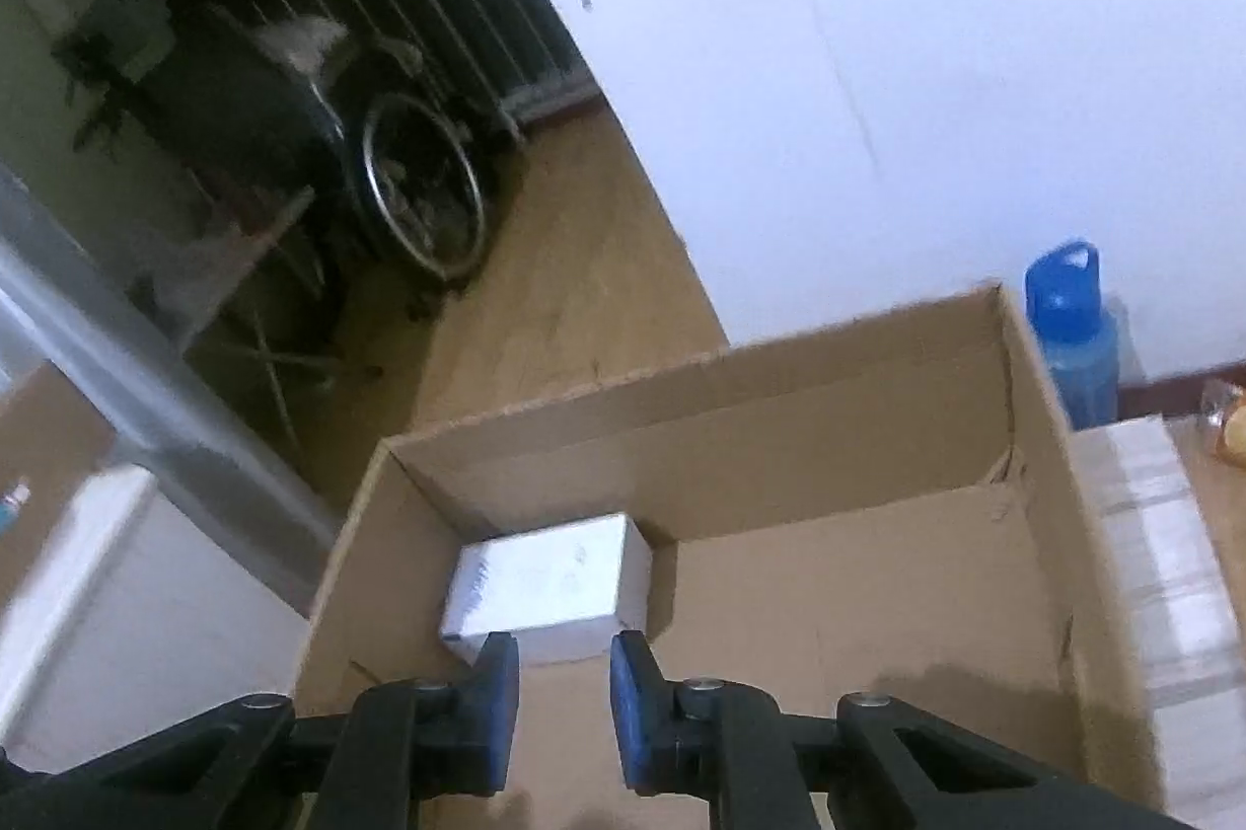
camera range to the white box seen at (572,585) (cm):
34.6
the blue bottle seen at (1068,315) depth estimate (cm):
53.2
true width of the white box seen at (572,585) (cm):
6.6
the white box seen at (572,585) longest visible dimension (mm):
105
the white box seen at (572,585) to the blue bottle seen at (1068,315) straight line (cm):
50.2
